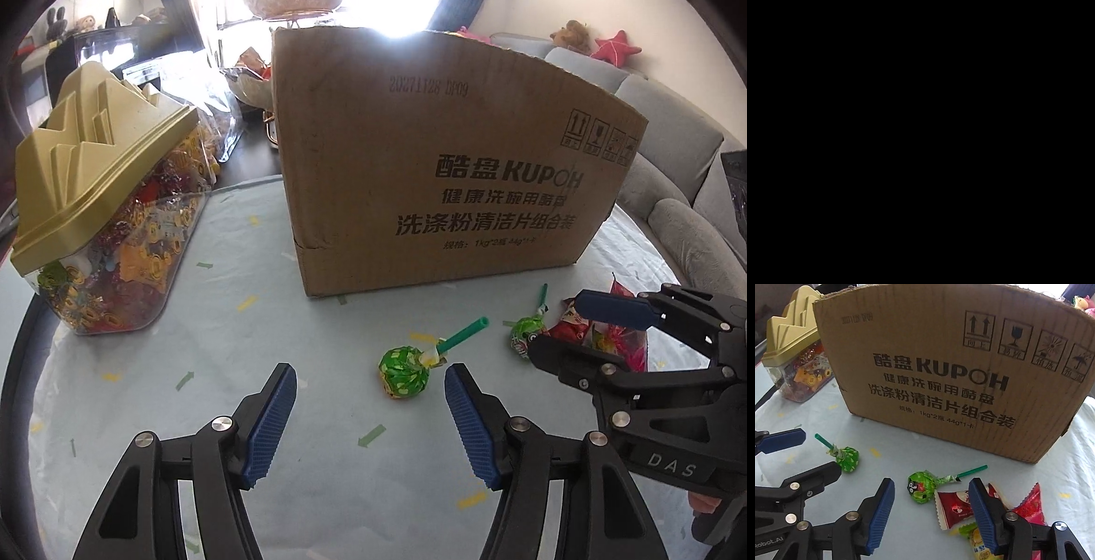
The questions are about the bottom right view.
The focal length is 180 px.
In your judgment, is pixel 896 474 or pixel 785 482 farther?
pixel 896 474

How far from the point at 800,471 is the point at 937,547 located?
0.171m

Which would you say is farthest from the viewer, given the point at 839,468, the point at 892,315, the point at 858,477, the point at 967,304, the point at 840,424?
the point at 840,424

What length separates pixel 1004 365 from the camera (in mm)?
97

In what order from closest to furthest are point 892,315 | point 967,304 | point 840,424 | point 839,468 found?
point 967,304
point 892,315
point 839,468
point 840,424

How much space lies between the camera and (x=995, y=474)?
15.6cm

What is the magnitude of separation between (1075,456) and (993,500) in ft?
0.533

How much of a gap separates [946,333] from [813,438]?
0.201 metres

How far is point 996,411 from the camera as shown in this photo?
12.6cm

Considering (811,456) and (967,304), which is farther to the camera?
(811,456)

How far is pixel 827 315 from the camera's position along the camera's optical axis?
0.112 m

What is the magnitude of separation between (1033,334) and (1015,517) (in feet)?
0.313

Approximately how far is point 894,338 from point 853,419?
0.441 feet

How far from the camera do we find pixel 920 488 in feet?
0.427

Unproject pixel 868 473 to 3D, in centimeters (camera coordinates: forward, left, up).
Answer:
(16.4, 5.6, -5.0)

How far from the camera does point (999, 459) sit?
166 mm

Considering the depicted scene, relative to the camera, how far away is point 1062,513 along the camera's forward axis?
0.382 feet

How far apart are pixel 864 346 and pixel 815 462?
14.0 centimetres

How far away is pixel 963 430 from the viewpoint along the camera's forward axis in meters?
0.158

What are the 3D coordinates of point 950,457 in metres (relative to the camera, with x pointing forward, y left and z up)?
(0.171, -0.025, -0.035)

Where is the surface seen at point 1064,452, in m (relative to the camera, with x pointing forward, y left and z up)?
(0.162, -0.167, -0.034)

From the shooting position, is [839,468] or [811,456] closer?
[839,468]

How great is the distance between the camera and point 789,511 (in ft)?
0.226
